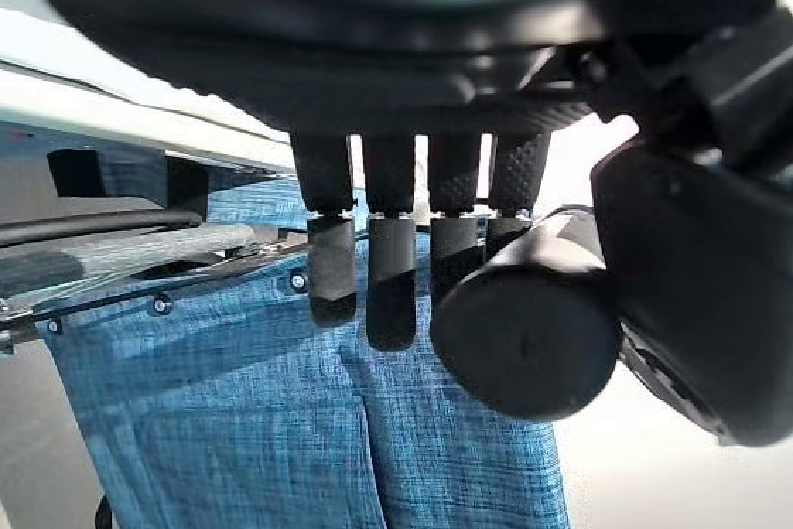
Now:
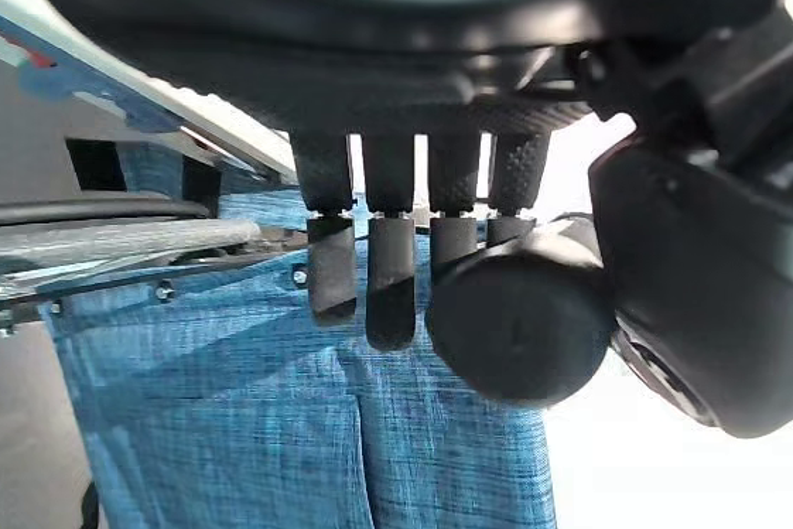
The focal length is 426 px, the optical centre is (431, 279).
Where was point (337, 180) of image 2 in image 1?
on the gripper
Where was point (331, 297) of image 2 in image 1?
moved
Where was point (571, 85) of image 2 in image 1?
on the gripper
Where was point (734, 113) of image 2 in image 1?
on the gripper
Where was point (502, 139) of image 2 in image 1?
on the gripper
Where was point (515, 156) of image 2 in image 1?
on the gripper
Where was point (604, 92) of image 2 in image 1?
on the gripper
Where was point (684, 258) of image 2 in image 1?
on the gripper
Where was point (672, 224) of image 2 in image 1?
on the gripper
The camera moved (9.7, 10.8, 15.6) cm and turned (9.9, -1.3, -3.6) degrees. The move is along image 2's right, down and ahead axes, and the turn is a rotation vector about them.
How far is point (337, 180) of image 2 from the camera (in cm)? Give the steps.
Same point in image 1: it moves with the camera, so can't triangulate
Estimated depth ~ 11.7 cm
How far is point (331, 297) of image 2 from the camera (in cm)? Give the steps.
Same point in image 1: it moved, so can't triangulate
Estimated depth ~ 12.7 cm
